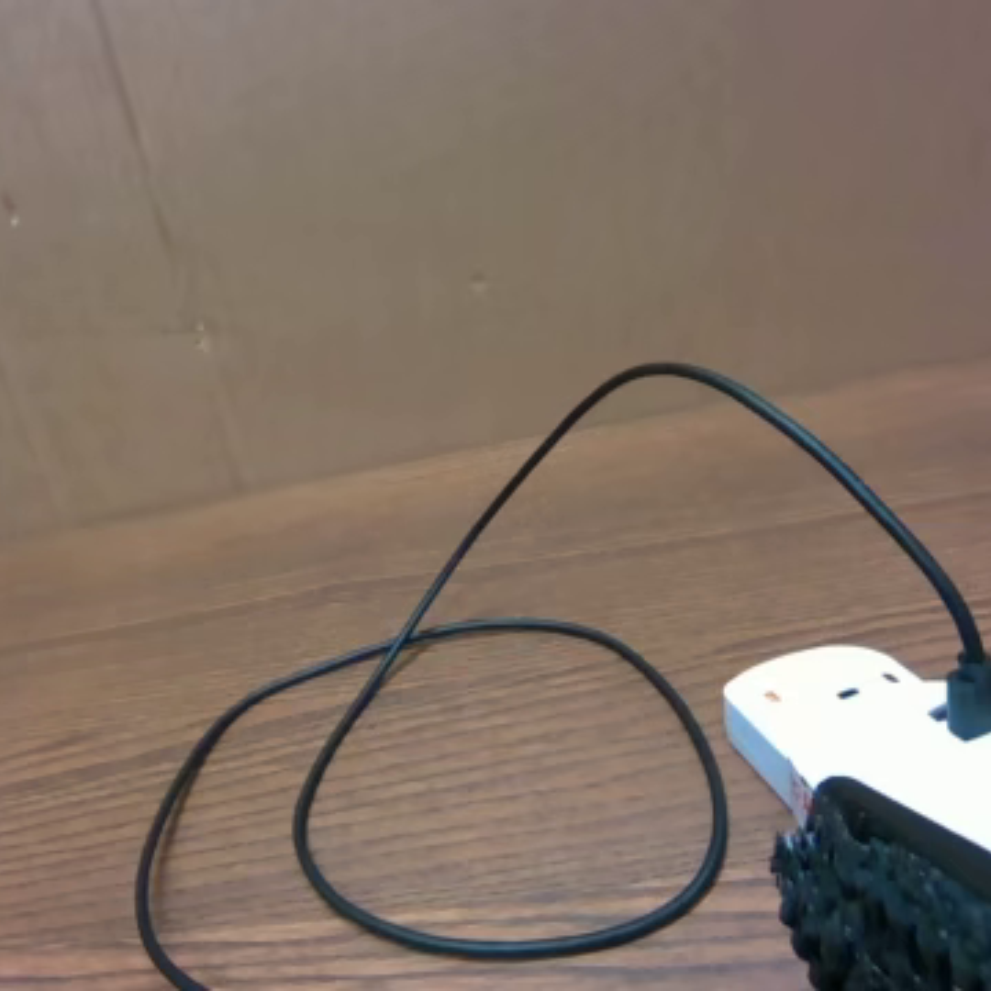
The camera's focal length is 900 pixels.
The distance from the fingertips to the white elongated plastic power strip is 26 centimetres.
